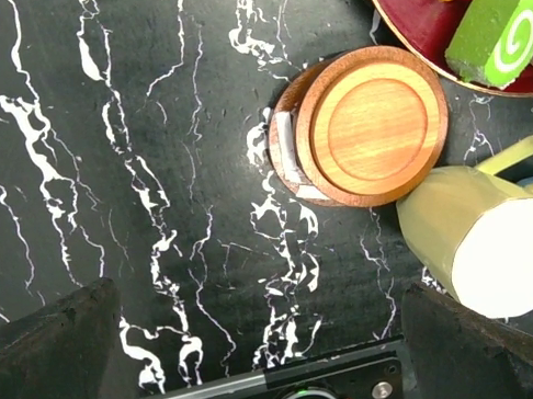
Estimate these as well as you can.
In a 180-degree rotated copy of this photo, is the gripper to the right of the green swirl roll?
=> yes
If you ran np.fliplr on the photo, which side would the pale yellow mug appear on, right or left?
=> left
